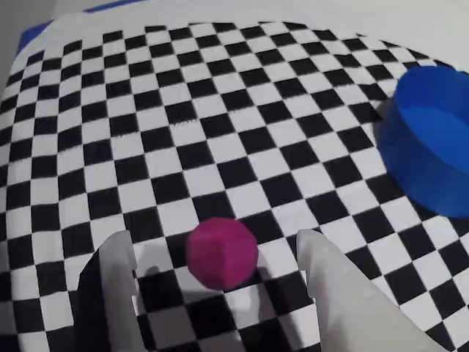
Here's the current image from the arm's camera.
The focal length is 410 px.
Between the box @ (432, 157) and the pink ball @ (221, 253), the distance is 12.1 centimetres.
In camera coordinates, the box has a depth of 20.0 centimetres.
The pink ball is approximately 3.3 centimetres in width.
